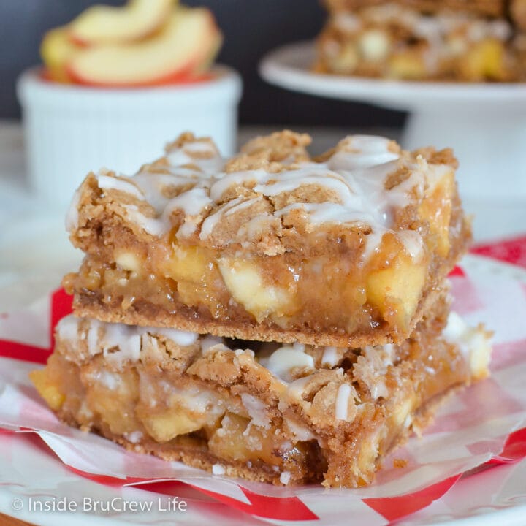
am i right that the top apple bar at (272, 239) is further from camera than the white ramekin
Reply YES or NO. NO
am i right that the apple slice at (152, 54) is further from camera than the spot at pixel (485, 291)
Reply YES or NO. YES
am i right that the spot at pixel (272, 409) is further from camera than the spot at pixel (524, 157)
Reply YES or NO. NO
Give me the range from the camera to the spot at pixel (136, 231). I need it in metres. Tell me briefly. Around 0.278m.
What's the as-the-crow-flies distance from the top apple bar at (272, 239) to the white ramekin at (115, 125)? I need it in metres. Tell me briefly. Best guess: 0.269m.
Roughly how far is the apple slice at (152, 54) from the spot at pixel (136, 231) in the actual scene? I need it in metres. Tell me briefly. roughly 0.251m
